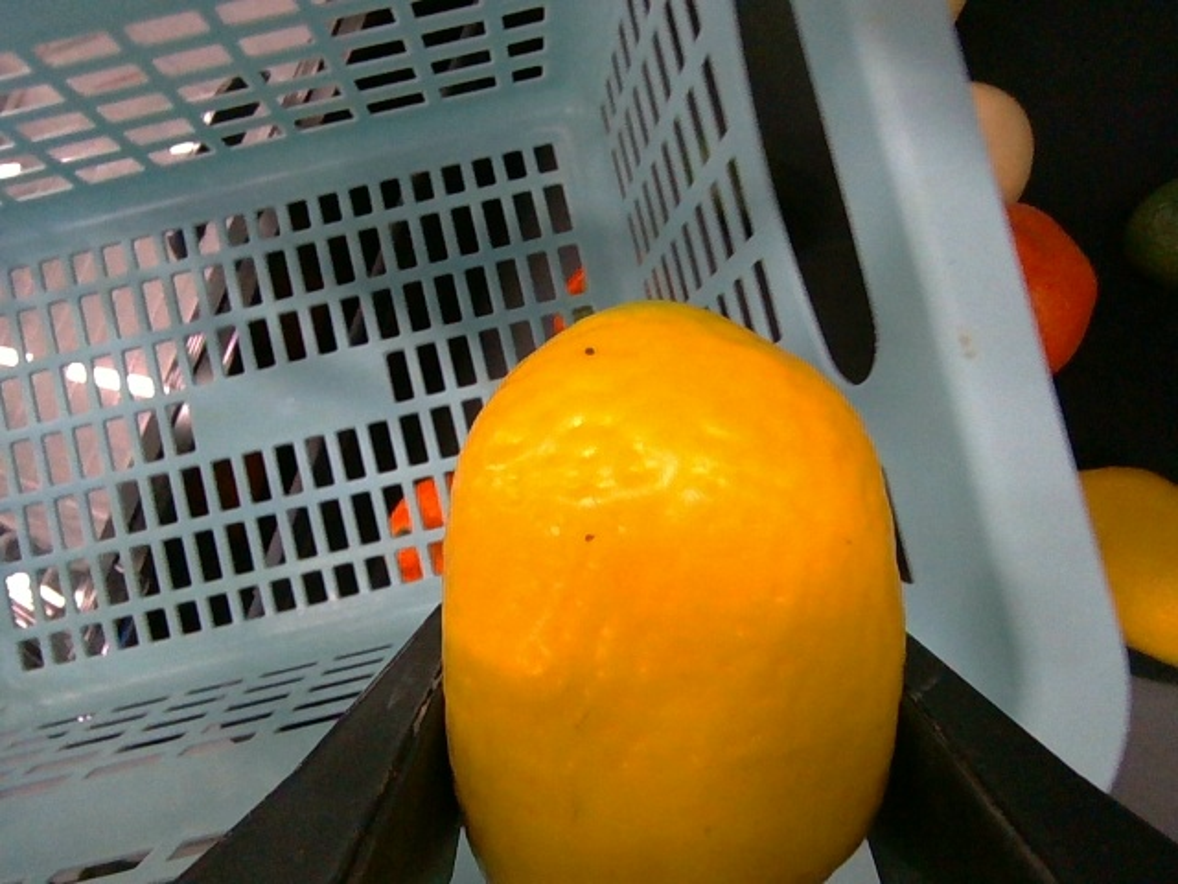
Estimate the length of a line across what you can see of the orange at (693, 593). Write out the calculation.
True span ≈ 4.5 cm
Endpoints: (444, 593), (899, 593)
Span in the image = 899 - 444 = 455 px
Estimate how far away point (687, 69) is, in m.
0.21
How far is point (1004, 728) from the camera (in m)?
0.07
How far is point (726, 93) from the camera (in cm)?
19.6
